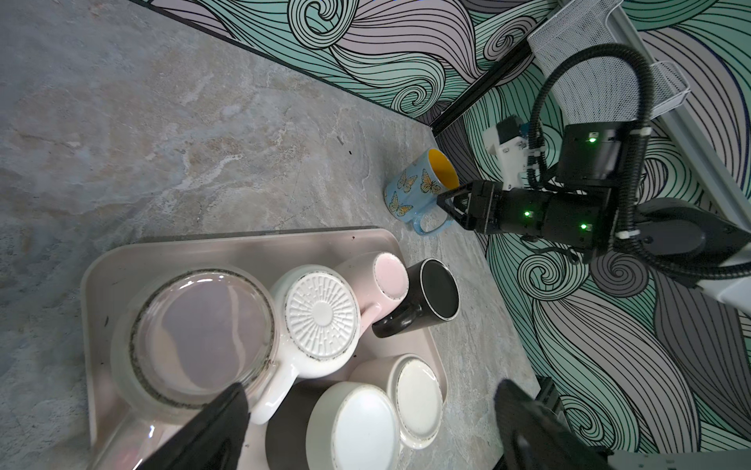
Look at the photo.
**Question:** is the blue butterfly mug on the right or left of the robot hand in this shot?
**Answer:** right

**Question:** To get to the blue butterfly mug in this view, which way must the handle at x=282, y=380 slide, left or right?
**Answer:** right

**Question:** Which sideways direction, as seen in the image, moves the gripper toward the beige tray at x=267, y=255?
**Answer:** left

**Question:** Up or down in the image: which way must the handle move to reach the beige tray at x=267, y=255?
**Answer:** up

